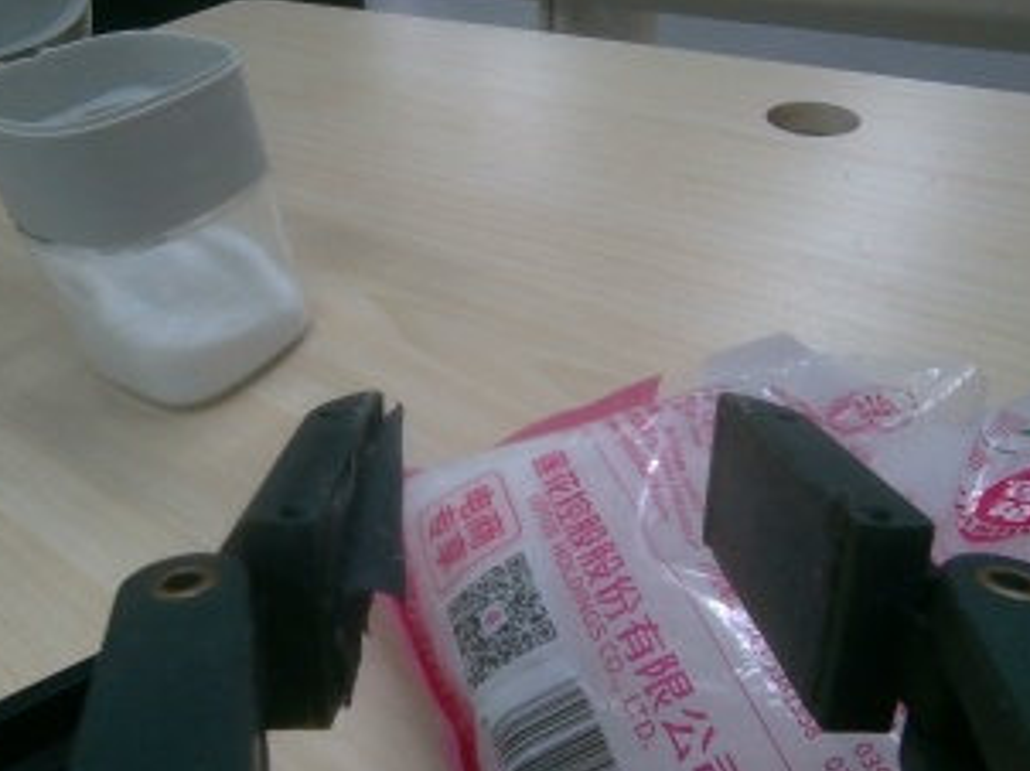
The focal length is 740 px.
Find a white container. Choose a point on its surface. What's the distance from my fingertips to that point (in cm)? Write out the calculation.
Where the fingertips would meet: pixel (538, 439), depth ~ 11.2 cm
White container: pixel (110, 131), depth ~ 19.7 cm
Forward = object depth - fingertip depth = 19.7 - 11.2 = 8.5 cm
Right of the fingertips ~ -10.8 cm
Down from the fingertips ~ -7.8 cm
Straight-line distance = sqrt(forward**2 + right**2 + down**2) = sqrt(8.5**2 + (-10.8)**2 + (-7.8)**2) = 15.8 cm
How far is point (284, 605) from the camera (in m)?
0.069
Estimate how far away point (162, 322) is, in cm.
24.2
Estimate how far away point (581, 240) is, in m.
0.331
